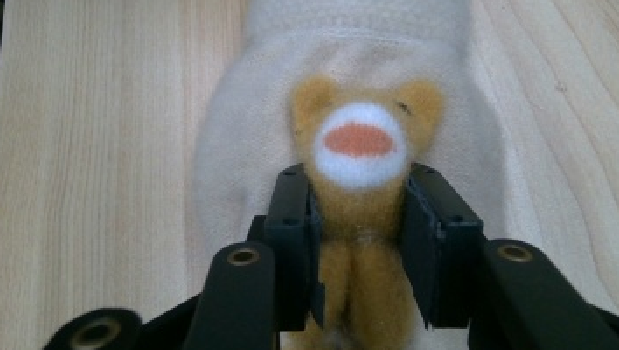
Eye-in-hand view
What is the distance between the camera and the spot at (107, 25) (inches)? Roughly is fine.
7 in from the camera.
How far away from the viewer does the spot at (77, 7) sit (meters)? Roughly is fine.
The depth is 0.17 m.
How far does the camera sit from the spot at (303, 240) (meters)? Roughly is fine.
About 0.07 m.
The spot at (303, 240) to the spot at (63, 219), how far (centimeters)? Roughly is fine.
That's roughly 13 cm.
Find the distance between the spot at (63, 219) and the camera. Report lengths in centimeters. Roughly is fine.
Depth: 15 cm.
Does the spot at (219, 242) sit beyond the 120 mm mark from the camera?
No
